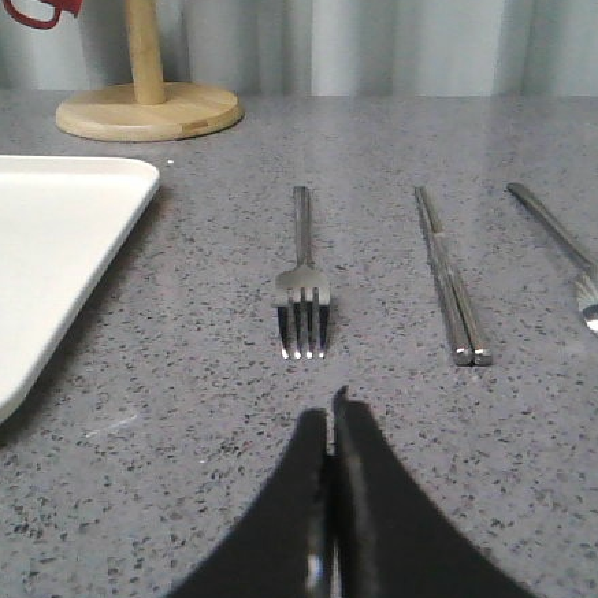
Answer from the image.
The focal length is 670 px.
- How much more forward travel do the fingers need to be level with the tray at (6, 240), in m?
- 0.240 m
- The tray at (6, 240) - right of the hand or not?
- No
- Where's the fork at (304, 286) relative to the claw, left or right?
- Left
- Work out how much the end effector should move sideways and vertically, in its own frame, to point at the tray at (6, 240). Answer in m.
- 0.171 m left / 0.039 m down
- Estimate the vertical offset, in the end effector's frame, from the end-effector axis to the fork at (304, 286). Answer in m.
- 0.037 m down
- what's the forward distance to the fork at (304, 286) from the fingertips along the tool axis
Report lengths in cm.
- 17.2 cm
